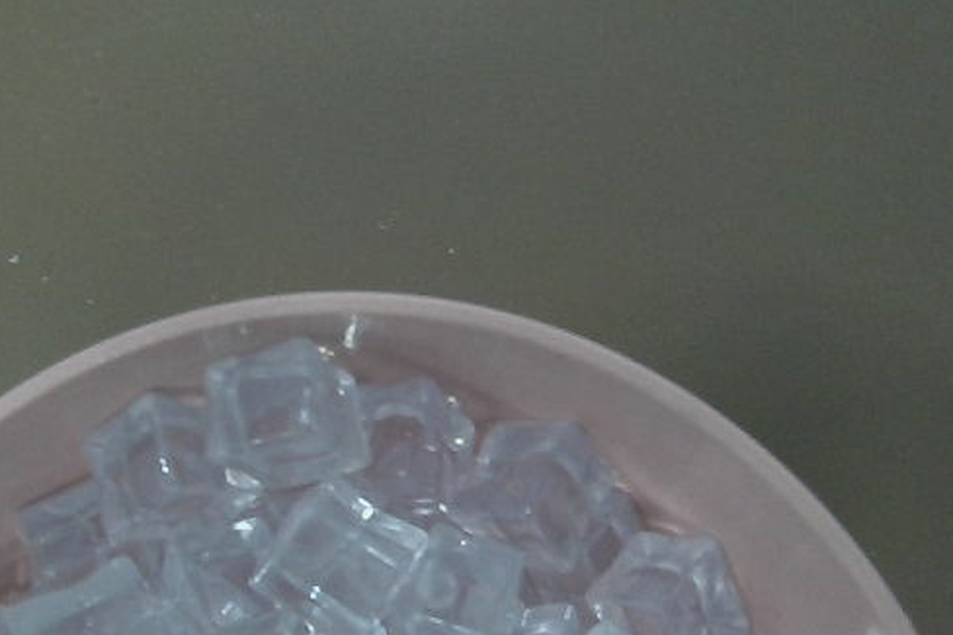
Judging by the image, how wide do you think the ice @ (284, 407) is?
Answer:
27 millimetres
